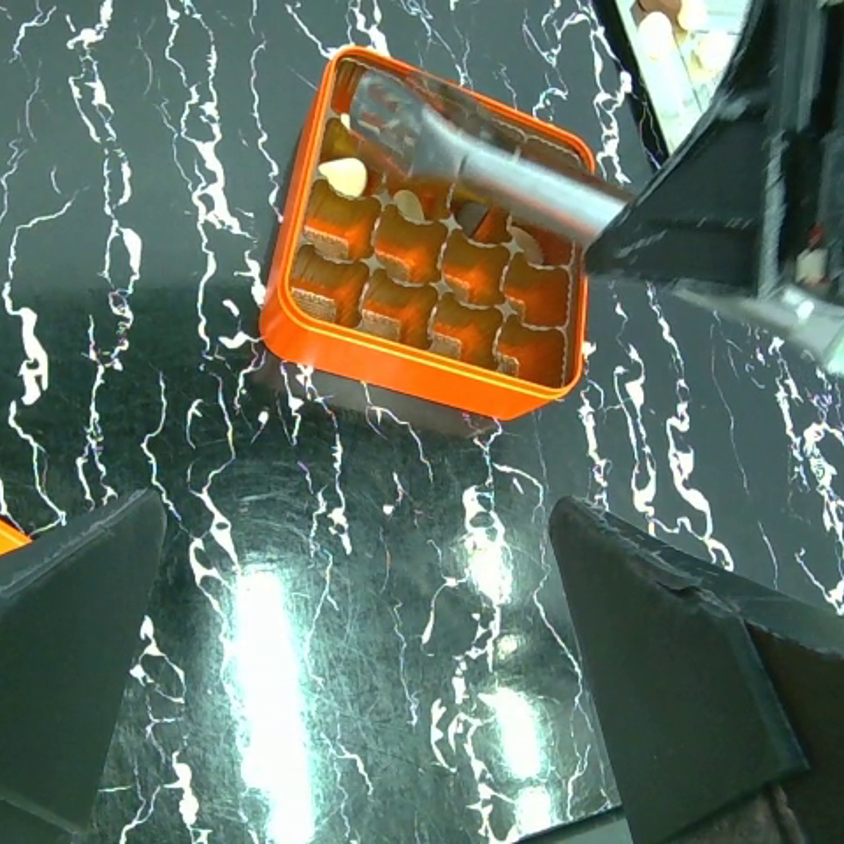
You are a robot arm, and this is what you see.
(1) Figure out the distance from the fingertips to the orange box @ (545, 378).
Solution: 11.6 inches away.
